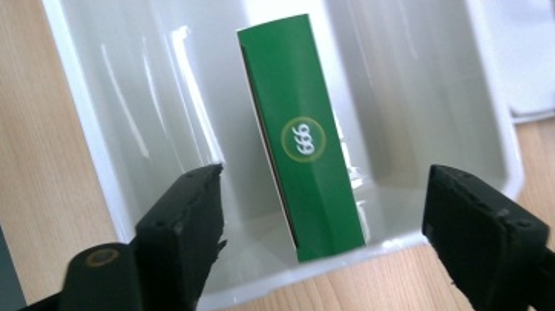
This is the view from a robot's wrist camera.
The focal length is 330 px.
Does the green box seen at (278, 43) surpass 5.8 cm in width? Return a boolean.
False
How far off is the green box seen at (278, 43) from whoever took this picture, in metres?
Approximately 0.129 m.
